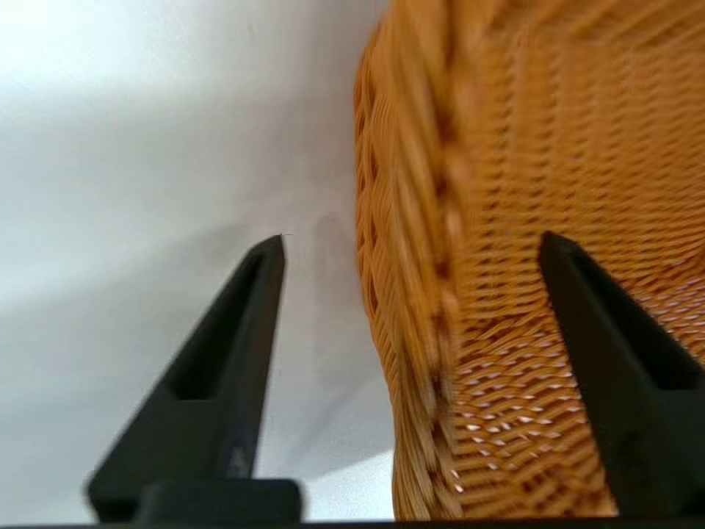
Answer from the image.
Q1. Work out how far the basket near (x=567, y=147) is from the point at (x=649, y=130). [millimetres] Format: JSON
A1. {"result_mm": 61}

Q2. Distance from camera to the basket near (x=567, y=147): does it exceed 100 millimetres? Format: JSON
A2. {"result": true}

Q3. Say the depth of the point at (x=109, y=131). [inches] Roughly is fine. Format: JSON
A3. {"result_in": 6}

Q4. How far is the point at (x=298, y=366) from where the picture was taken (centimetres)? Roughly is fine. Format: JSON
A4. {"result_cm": 20}

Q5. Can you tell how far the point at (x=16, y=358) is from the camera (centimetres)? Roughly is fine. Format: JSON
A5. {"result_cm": 15}

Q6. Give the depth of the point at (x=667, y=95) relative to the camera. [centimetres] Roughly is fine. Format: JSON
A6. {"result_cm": 23}

